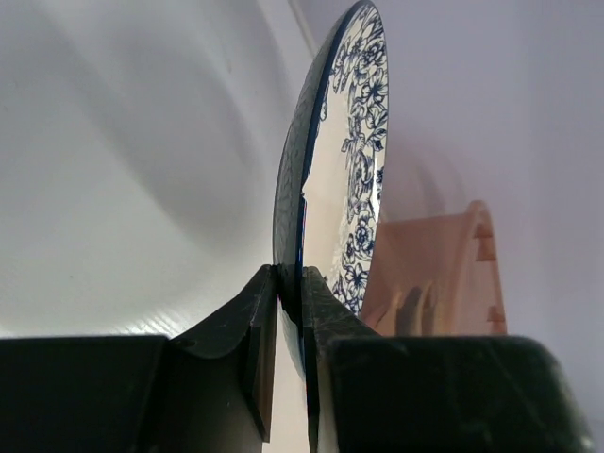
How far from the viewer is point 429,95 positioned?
1.428ft

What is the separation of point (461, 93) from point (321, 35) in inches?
6.87

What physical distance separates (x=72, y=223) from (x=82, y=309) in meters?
0.051

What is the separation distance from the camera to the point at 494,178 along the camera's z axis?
0.482m

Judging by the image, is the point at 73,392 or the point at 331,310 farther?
the point at 331,310

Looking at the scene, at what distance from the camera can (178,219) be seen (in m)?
0.272

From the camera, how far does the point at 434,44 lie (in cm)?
39.3

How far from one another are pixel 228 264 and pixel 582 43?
1.269 ft

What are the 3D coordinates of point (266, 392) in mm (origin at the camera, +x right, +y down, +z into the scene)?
(-11, 47, 107)

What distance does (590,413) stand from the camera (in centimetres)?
81.1

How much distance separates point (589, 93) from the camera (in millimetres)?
372

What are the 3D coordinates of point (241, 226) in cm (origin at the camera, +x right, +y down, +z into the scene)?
(-5.6, -0.5, 32.5)

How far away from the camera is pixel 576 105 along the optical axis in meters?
0.384

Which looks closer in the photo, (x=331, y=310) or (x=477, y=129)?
(x=331, y=310)

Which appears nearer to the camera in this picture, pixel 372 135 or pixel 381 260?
pixel 372 135

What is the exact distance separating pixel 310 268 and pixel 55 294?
0.532 ft

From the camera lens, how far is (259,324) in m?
0.089

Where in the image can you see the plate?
(340, 170)
